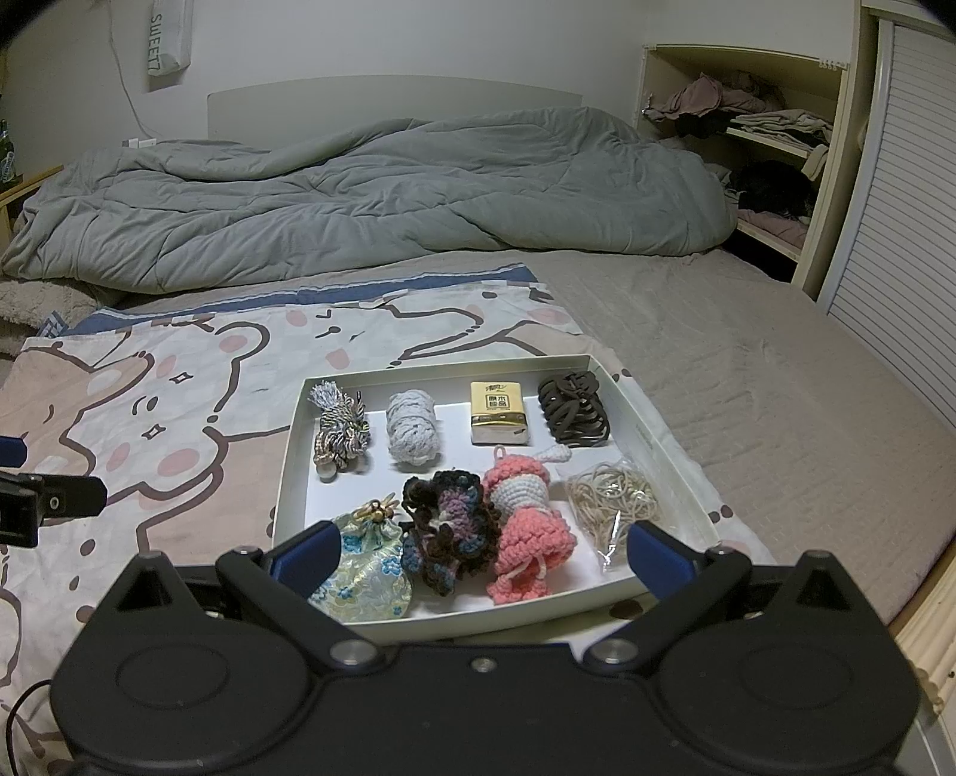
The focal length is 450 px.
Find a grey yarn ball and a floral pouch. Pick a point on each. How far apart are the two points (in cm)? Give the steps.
Grey yarn ball: at (414, 427), depth ≈ 39.4 cm
Floral pouch: at (365, 567), depth ≈ 28.8 cm
Offset across the image ≈ 9.7 cm
Depth offset = 39.4 − 28.8 = 10.6 cm
Straight-line distance = √(offset across the image² + depth offset²) = √(9.7² + 10.6²) = 14.4 cm
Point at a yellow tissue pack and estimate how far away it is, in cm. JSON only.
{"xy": [498, 412], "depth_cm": 43.5}
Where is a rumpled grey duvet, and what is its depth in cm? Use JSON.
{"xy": [359, 203], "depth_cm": 80.8}
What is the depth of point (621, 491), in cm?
35.1
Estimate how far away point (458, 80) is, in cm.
105.3
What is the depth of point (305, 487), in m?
0.38
